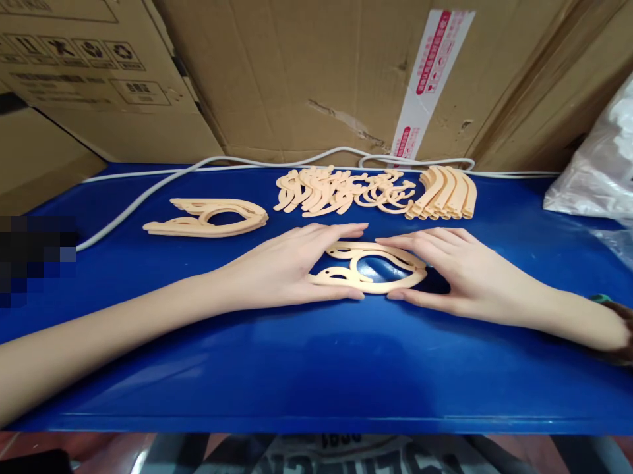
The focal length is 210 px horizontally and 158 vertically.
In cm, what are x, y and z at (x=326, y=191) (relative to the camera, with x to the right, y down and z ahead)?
(1.6, -8.8, 30.5)

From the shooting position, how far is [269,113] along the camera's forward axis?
312 mm

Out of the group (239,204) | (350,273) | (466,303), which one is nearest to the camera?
(466,303)

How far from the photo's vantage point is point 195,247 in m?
0.269

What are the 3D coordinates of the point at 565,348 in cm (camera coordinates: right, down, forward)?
(20.7, 12.4, 15.5)

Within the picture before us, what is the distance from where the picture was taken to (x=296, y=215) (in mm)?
289

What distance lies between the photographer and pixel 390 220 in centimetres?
28.1

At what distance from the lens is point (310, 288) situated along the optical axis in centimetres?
18.7

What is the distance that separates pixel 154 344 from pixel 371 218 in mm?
266

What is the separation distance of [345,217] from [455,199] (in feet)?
0.491

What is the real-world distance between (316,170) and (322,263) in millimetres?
203

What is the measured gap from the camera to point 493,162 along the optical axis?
12.75 inches

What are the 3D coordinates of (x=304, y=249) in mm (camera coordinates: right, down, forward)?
(-9, 14, 184)

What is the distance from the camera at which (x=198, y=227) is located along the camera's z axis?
0.272 metres

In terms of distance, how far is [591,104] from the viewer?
0.225 metres

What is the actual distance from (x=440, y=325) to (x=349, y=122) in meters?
0.358

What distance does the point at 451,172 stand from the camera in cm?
30.1

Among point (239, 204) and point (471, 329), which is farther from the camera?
point (239, 204)

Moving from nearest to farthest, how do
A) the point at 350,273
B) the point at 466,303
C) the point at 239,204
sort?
the point at 466,303, the point at 350,273, the point at 239,204

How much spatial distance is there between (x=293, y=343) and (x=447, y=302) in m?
0.135

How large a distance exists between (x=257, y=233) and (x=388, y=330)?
0.202 metres
